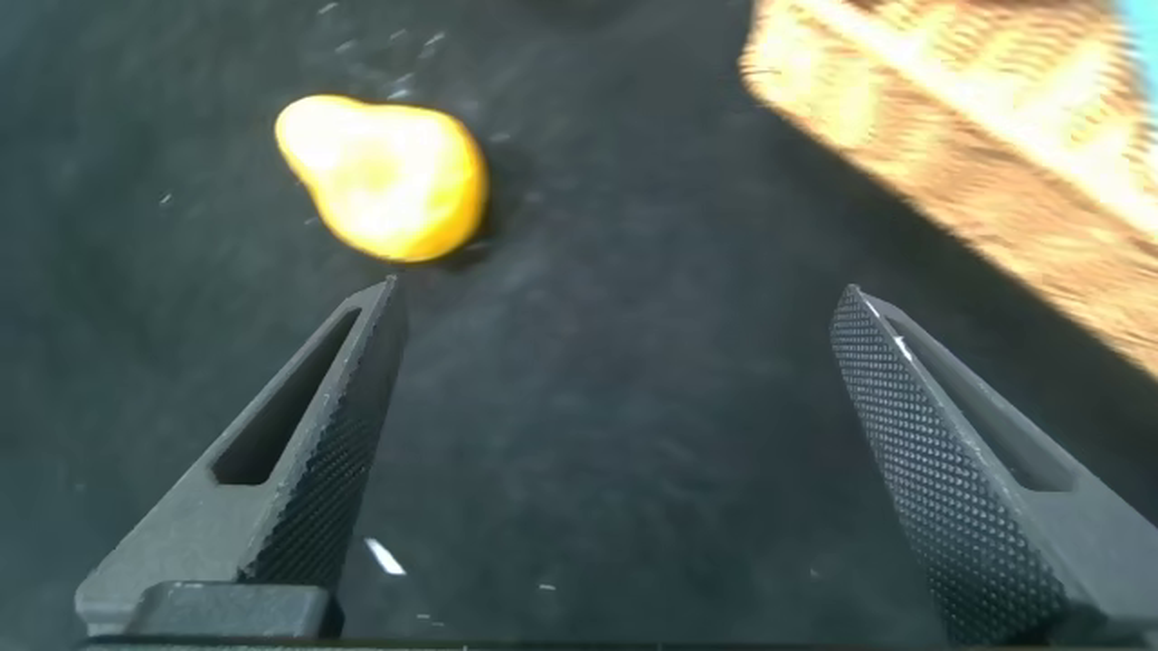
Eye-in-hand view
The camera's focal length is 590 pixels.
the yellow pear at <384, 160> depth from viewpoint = 245 mm.
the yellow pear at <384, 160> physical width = 80 mm.
